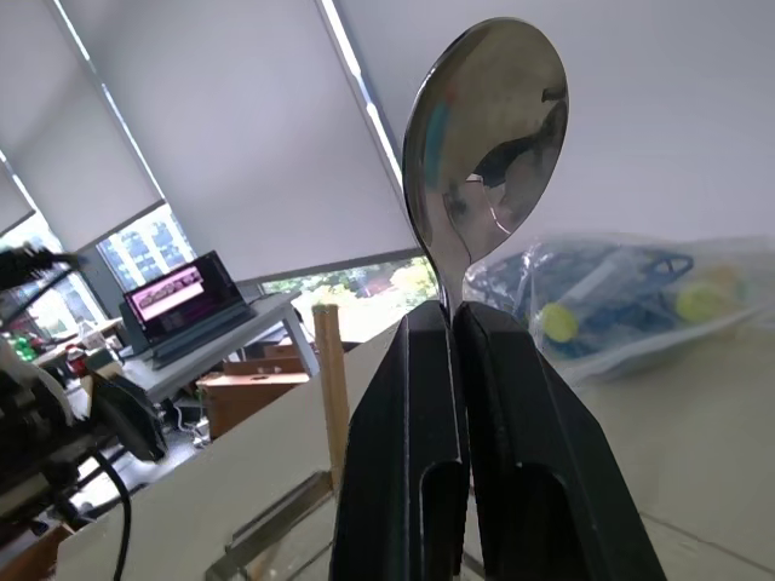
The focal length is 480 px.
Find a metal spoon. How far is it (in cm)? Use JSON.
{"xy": [487, 126], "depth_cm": 10.5}
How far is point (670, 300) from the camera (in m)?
0.44
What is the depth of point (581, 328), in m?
0.44
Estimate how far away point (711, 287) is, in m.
0.45
